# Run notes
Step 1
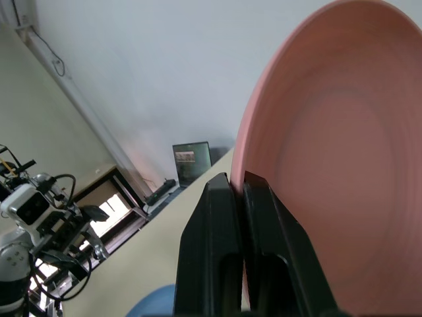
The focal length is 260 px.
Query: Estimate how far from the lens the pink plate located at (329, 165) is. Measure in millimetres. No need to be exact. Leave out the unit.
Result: 141
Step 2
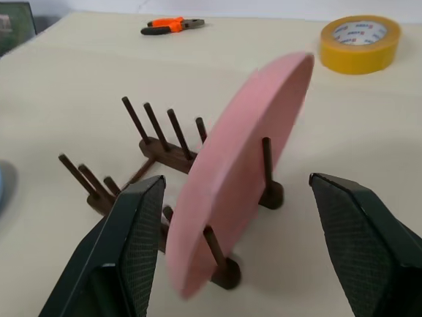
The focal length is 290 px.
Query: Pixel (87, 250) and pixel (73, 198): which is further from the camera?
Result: pixel (73, 198)
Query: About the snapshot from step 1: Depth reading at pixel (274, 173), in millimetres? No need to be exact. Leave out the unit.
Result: 120
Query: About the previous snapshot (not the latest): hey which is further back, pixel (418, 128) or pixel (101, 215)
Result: pixel (101, 215)
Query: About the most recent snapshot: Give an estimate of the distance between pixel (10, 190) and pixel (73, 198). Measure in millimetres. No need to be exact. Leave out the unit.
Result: 109
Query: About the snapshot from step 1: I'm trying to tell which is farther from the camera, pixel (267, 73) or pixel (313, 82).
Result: pixel (313, 82)
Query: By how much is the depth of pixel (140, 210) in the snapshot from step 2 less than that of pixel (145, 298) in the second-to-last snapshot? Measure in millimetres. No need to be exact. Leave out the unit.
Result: 423
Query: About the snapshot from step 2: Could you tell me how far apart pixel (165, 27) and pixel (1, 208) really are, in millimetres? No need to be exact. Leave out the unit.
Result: 461
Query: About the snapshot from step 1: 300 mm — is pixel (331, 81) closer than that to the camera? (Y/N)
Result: Y
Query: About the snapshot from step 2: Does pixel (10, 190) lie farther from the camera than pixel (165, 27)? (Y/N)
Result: N
